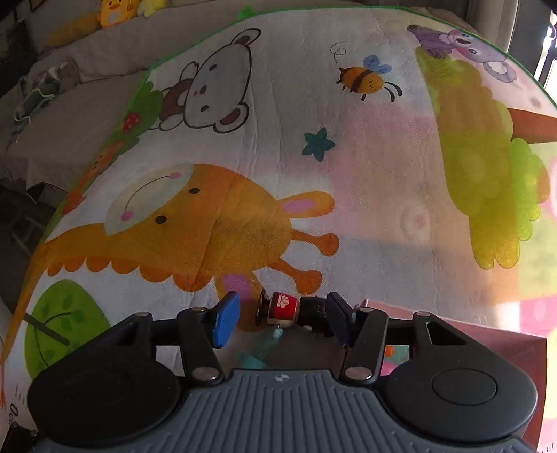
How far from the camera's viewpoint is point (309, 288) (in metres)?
0.24

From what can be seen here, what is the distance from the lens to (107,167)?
432 millimetres

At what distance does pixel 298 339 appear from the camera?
195 millimetres

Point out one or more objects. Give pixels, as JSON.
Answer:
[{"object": "teal toy", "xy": [264, 348]}]

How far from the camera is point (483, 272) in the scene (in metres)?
0.22

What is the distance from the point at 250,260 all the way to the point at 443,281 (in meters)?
0.20

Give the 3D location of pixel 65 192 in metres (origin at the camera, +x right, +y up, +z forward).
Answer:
(-0.766, 0.150, 0.666)

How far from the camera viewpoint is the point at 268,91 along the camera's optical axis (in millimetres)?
344

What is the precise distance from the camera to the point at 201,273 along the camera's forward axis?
241 mm

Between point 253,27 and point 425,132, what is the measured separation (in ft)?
1.16

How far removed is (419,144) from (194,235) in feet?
0.89

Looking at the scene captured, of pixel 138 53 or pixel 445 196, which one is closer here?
pixel 445 196

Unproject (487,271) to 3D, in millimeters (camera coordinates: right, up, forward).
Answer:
(227, -40, 219)

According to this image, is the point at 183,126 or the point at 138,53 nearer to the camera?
the point at 183,126

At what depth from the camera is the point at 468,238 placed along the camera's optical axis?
23.4 centimetres

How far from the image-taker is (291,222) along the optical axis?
0.28 m

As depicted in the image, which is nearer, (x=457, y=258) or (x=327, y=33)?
(x=457, y=258)

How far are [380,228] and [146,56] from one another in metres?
1.17
